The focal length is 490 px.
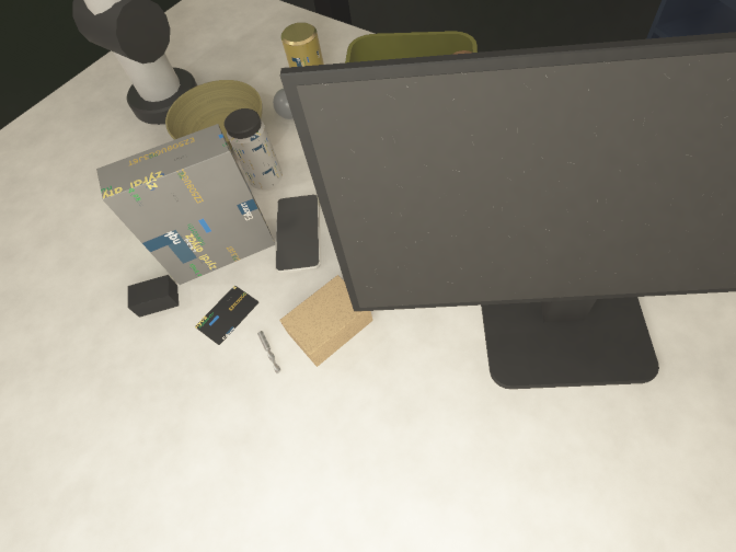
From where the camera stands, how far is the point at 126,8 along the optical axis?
2.666 feet

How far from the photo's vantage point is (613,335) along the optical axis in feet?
2.131

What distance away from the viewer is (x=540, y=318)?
675 mm

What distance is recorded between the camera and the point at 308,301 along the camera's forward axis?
0.690 meters

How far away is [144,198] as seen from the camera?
0.630 meters

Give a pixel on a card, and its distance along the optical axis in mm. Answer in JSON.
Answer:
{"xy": [227, 314], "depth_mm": 748}

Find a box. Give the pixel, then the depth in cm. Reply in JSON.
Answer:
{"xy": [187, 204], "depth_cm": 66.5}

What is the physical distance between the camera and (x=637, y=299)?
0.672 m

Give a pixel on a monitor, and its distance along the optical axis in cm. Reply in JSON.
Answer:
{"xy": [596, 182], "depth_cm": 40.9}

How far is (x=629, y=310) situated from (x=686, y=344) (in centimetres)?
8.3

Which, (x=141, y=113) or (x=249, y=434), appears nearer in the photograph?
(x=249, y=434)

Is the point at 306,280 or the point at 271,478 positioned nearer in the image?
the point at 271,478

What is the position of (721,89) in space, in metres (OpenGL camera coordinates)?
(0.244, 0.129, -0.326)

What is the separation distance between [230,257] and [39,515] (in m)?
0.409

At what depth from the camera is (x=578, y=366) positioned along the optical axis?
2.081 ft

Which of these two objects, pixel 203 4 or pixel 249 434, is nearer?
pixel 249 434

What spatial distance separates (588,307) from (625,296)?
0.055 metres

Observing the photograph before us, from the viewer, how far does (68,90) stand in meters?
1.076

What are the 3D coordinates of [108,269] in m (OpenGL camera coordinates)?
(-0.419, 0.010, -0.818)

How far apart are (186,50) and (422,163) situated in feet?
3.059
